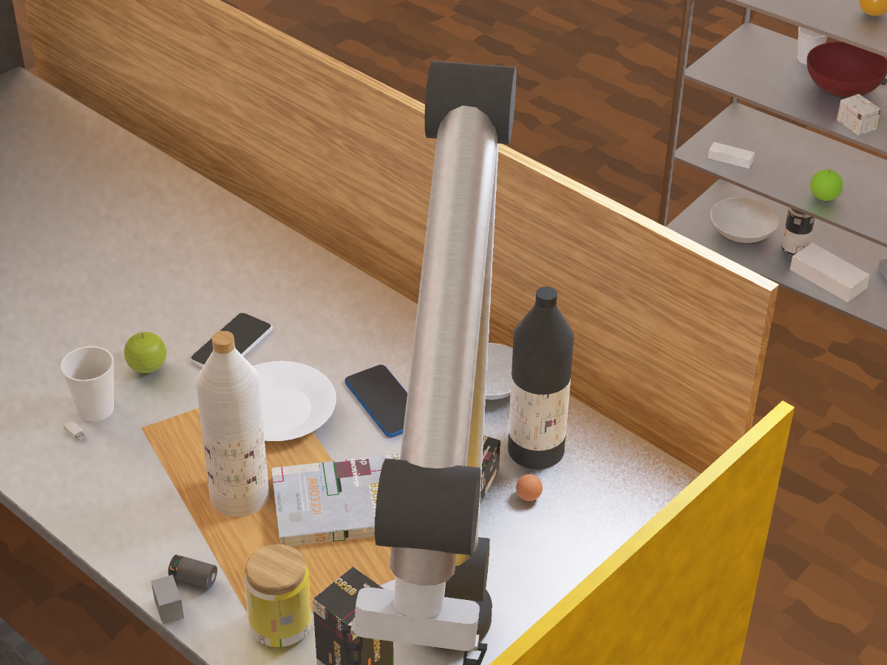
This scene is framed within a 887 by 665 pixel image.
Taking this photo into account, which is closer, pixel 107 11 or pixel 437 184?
pixel 437 184

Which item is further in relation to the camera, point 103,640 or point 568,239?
point 103,640

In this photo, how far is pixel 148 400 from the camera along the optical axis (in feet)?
8.289

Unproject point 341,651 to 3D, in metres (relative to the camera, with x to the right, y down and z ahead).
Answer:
(-0.129, 0.401, 1.994)

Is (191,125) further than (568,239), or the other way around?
(191,125)

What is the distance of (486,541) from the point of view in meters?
2.109

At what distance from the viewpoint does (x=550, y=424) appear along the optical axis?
2361mm

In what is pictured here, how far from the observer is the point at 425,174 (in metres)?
2.612

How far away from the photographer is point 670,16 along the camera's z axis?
4.939m

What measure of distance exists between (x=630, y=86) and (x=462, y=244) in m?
3.093

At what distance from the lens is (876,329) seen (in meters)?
3.805

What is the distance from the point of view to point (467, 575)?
2081 mm

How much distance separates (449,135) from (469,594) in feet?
2.223

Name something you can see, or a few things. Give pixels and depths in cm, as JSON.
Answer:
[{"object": "ball", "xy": [529, 487], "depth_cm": 234.3}, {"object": "book", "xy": [327, 500], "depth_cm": 233.5}]

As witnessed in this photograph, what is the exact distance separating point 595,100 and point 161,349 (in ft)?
7.585

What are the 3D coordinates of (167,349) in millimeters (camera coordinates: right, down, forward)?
(-456, 27, 2622)

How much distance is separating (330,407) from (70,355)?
1.348 feet

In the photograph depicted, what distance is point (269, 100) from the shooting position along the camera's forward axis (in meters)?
2.818
